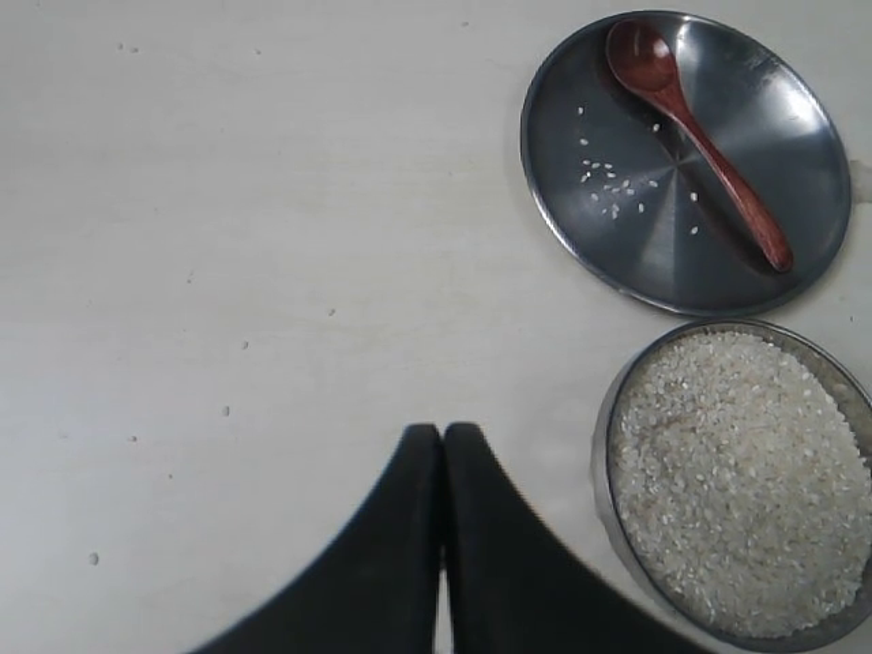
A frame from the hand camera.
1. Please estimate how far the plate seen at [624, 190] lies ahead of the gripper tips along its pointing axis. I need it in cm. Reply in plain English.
Along where the gripper points, the separation between its tips and the plate seen at [624, 190] is 30.1 cm.
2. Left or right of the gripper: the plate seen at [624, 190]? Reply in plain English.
Horizontally, the plate seen at [624, 190] is offset from the gripper to the right.
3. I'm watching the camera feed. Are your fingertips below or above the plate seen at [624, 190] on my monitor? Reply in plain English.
In the 2D image, the fingertips are below the plate seen at [624, 190].
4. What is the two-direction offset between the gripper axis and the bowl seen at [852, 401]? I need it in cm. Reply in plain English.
In the end effector's frame, pointing the fingers straight at the bowl seen at [852, 401] calls for a shift of 19.7 cm to the right and 8.8 cm down.
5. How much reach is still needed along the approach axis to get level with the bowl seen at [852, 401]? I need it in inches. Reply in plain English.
Projected onto the approach axis, the distance from the fingertips to the bowl seen at [852, 401] comes to 7.2 in.
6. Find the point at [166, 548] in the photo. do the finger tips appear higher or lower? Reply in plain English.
The finger tips are higher in the photo.
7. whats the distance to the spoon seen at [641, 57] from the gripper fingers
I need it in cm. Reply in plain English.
Right now, the spoon seen at [641, 57] is 38.2 cm from the gripper tips.
